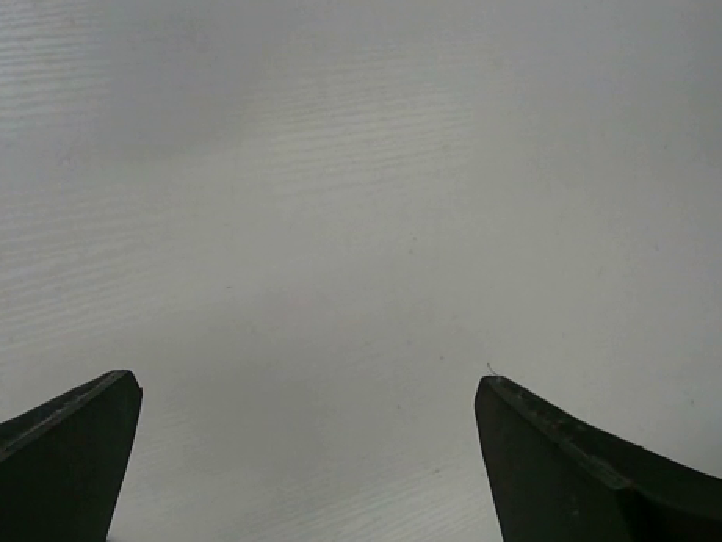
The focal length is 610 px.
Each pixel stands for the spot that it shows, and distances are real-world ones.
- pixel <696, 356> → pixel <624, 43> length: 23.5 centimeters
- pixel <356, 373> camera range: 34.4 centimeters
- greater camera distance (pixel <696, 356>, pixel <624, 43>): pixel <696, 356>
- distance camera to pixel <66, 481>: 10.6 centimeters
